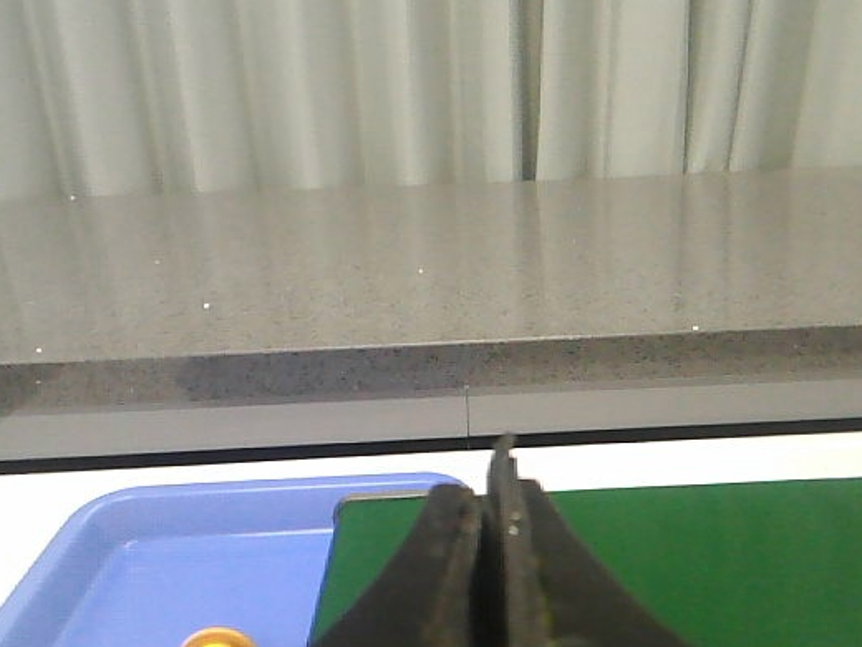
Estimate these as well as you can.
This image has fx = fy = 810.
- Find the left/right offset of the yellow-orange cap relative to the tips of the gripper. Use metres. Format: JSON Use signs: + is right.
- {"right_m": -0.131}
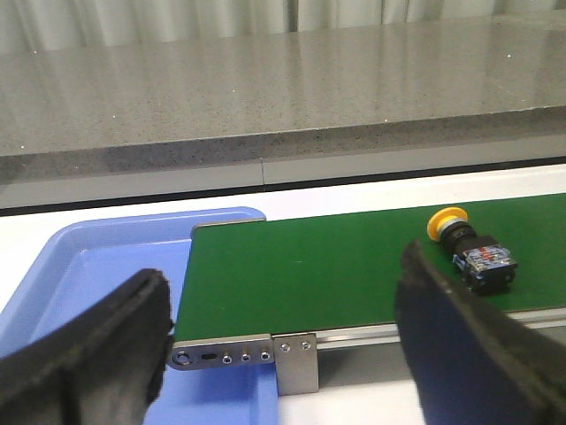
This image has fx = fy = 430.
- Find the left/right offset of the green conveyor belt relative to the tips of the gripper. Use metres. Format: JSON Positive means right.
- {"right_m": 0.032}
